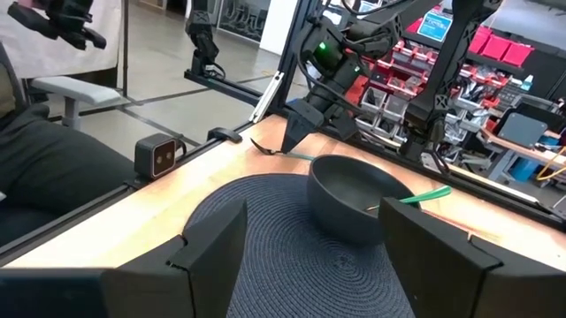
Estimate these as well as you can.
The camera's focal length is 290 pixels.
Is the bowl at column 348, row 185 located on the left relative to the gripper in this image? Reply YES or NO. NO
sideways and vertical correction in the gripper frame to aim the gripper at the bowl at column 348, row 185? right 0.088 m; down 0.132 m
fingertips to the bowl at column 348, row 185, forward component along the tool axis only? 0.302 m
